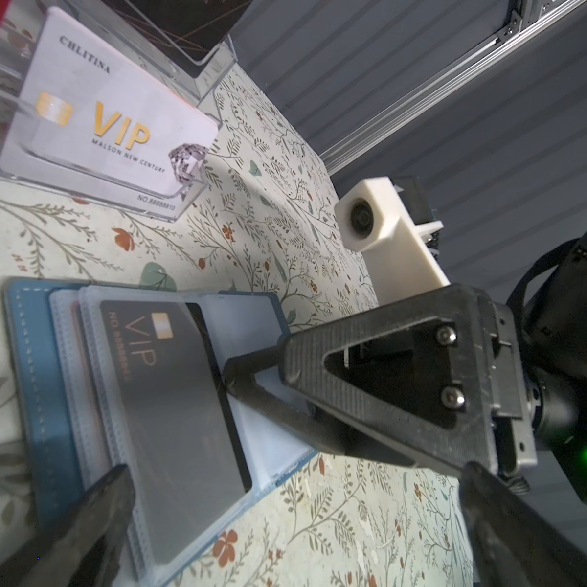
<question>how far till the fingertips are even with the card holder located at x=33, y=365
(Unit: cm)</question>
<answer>About 2.1 centimeters</answer>
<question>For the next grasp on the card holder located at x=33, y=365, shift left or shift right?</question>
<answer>Left</answer>
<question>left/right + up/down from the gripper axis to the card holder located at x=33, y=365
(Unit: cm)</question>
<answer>Left: 8.0 centimeters; up: 2.4 centimeters</answer>
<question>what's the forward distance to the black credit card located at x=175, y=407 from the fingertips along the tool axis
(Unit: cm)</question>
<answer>About 3.8 centimeters</answer>
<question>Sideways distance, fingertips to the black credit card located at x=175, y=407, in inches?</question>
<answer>Left: 1.8 inches</answer>
